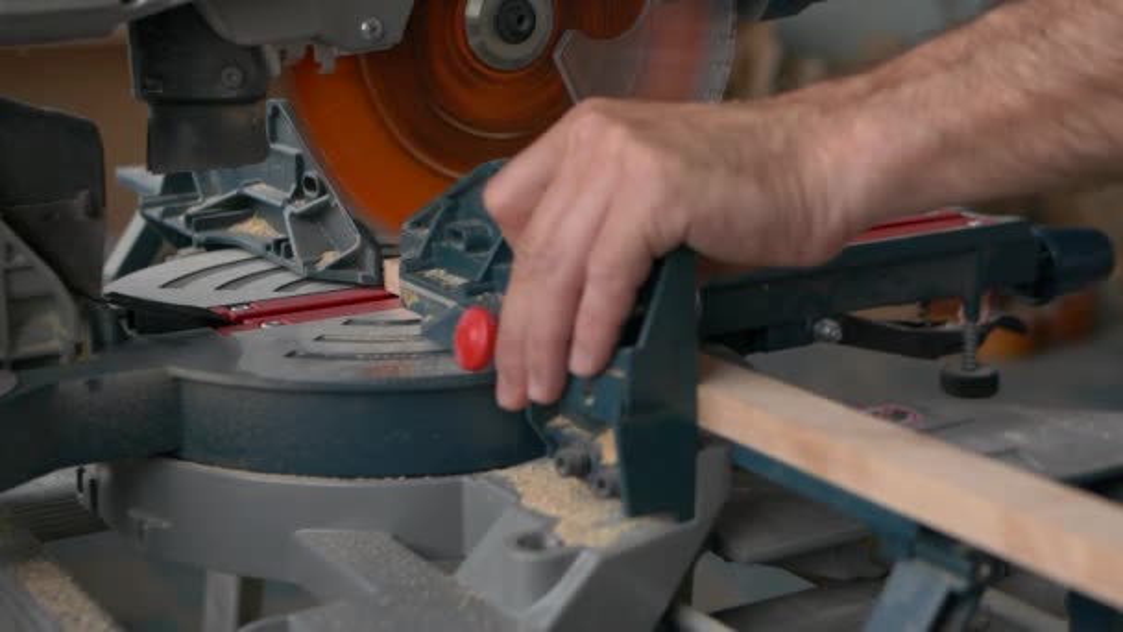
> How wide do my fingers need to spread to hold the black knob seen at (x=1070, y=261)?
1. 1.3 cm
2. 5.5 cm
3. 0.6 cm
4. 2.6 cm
2
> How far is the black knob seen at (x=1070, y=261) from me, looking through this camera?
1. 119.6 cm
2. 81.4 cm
1
